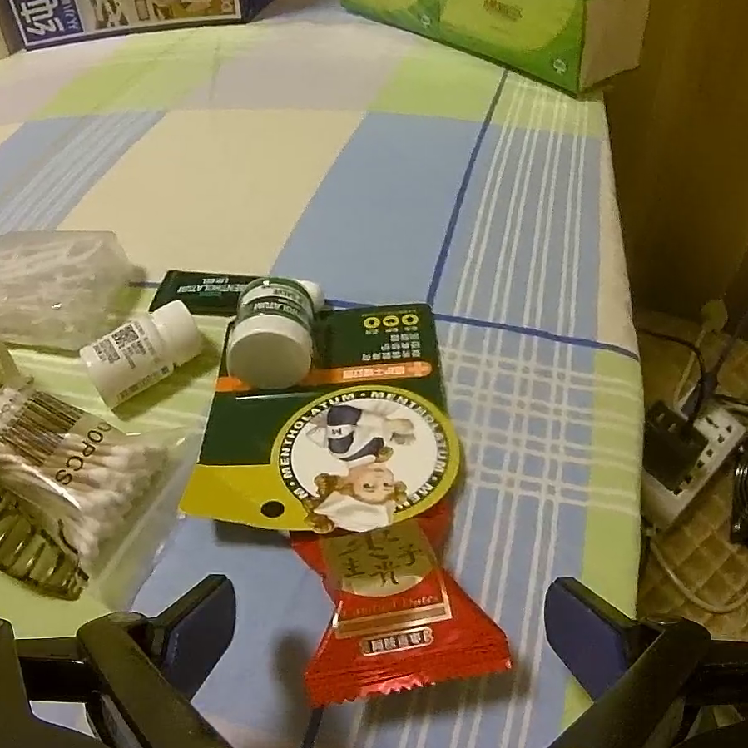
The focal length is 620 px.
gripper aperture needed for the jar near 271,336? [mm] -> 34
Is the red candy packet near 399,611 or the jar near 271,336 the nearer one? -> red candy packet
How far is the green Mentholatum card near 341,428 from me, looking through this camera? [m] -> 0.230
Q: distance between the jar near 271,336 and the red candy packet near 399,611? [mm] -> 114
